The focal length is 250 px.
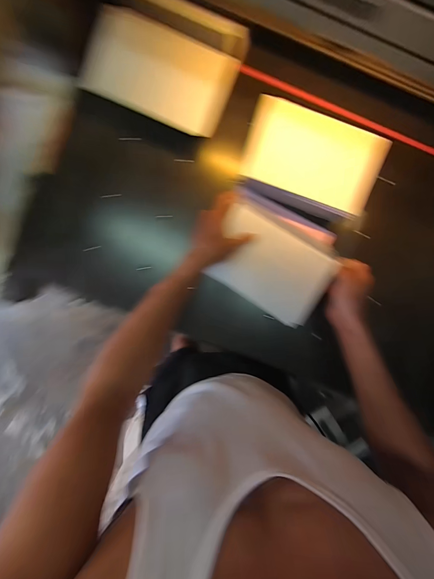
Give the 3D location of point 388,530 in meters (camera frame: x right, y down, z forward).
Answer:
(0.121, 0.171, 0.176)

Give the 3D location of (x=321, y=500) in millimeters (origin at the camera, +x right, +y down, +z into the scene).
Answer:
(80, 161, 190)

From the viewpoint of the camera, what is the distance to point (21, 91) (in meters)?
0.432

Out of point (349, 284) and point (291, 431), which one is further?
point (349, 284)

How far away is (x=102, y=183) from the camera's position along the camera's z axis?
57.1cm

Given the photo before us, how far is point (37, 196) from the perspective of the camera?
49.5 cm

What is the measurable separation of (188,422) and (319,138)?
1.742 feet

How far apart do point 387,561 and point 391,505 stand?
0.053 meters

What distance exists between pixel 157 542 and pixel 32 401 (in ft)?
5.828

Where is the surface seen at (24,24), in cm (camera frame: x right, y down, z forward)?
(-32.5, -44.7, 41.9)

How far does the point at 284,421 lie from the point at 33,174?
60.6cm

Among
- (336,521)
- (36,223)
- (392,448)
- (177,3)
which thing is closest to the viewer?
(336,521)

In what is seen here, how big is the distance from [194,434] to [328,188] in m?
0.495

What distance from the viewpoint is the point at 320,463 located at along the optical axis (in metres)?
0.231

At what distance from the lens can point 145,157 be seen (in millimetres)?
596

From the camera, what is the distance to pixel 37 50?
44.6 centimetres

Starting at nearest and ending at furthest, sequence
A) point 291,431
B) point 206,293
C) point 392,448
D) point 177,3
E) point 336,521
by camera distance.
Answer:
point 336,521 < point 291,431 < point 392,448 < point 177,3 < point 206,293

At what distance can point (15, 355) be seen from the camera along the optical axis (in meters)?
1.542

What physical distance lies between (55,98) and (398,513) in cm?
74.4

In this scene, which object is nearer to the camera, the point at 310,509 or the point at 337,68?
the point at 310,509

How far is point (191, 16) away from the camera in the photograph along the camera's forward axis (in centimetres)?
41.5

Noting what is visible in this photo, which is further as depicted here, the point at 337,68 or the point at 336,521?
the point at 337,68

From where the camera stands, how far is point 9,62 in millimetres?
417
